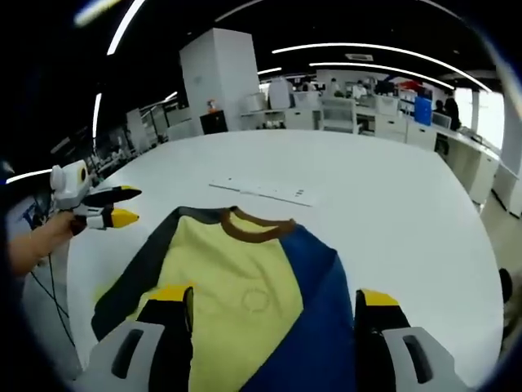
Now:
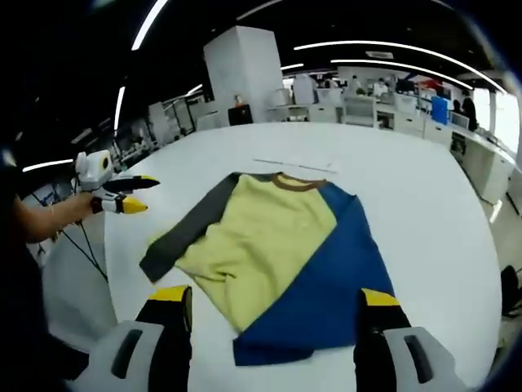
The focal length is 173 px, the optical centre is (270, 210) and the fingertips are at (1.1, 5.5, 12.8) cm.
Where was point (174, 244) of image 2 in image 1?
[116, 308]
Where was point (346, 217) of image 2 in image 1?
[318, 295]
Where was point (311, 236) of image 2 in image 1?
[264, 328]
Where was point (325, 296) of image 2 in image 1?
out of view
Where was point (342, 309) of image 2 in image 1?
out of view
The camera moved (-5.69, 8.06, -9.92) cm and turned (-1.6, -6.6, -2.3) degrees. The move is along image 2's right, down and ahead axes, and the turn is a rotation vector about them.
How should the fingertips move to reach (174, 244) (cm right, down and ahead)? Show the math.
Same point in image 1: (116, 308)
Lens distortion: too large to triangulate
Depth by eye: about 29.4 cm
Right of the camera: about -18.4 cm
Down from the camera: about 6.7 cm
Offset = (right, down, depth) - fingertips = (-18.4, 6.7, 29.4) - (1.1, 5.5, 12.8) = (-19.5, 1.2, 16.6) cm
Between the fingers? no
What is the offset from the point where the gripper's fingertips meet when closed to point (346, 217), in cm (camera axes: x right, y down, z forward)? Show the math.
Same point in image 1: (318, 295)
Lens distortion: too large to triangulate
Depth by eye: about 27.1 cm
Right of the camera: about 12.8 cm
Down from the camera: about 1.3 cm
Offset = (right, down, depth) - fingertips = (12.8, 1.3, 27.1) - (1.1, 5.5, 12.8) = (11.7, -4.2, 14.3) cm
Between the fingers? no
